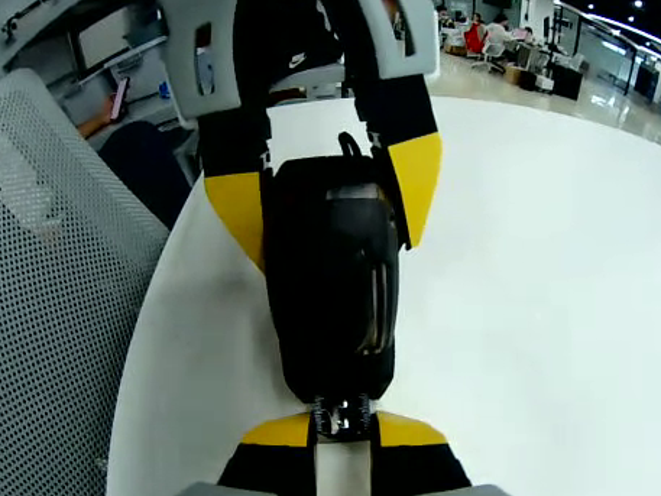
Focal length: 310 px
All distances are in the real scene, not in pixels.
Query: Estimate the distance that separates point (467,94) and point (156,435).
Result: Roughly 3.479 m.
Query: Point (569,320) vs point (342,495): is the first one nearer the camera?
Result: No.
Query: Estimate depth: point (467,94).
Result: Roughly 2.714 m.
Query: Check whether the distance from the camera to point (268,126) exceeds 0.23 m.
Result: No.
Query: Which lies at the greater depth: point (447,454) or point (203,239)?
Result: Point (203,239).
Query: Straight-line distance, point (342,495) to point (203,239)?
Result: Roughly 0.192 m.
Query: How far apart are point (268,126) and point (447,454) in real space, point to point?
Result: Roughly 0.126 m.
